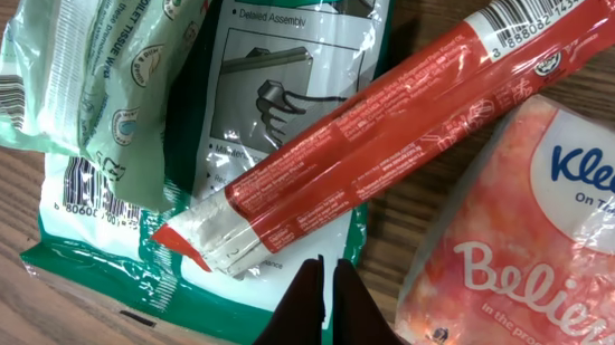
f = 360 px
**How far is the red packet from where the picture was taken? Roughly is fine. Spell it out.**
ten centimetres

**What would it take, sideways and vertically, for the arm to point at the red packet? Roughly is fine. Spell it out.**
right: three centimetres, up: four centimetres

